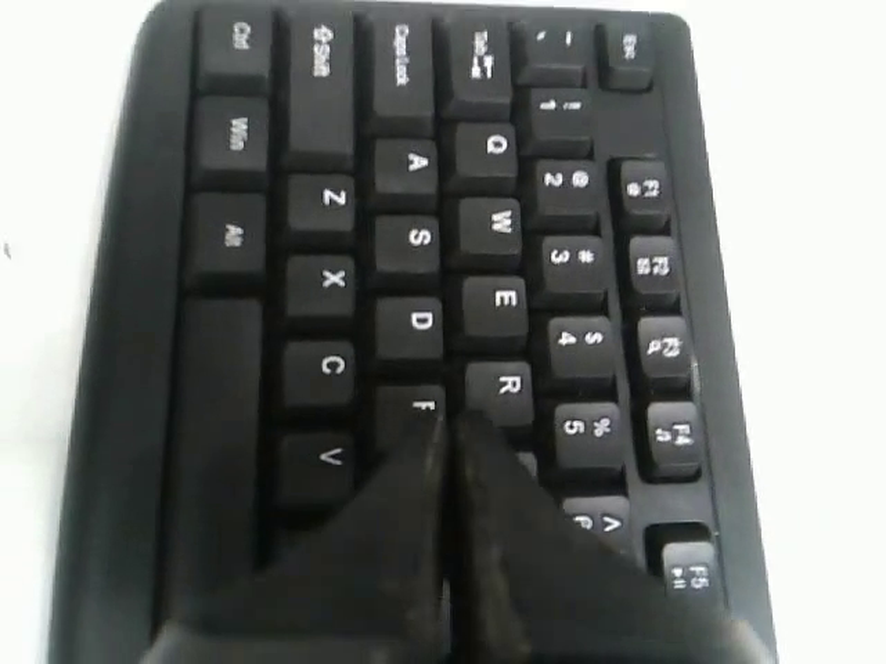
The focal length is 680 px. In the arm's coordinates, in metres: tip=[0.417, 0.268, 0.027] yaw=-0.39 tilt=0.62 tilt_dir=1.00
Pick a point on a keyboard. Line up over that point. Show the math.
Keyboard: at (389, 215)
Spot straight below the gripper: (434, 492)
Gap right in the picture ~ -0.012 m
Gap up in the picture ~ 0.060 m
Picture right, in the arm's axes = (cos(yaw), sin(yaw)) = (cos(-0.39), sin(-0.39)) = (0.925, -0.380)
Picture up, in the arm's axes = (-sin(yaw), cos(yaw)) = (0.380, 0.925)
Move = gap right * picture right + gap up * picture up = -0.012 * (0.925, -0.380) + 0.060 * (0.380, 0.925) = (0.012, 0.060) m
Target = tip + move = (0.417, 0.268) + (0.012, 0.060) = (0.429, 0.328) m
Distance to move = sqrt(0.012**2 + 0.060**2) = 0.061 m
Already lined up (within 0.02 m)? 0.061 >= 0.02, so no
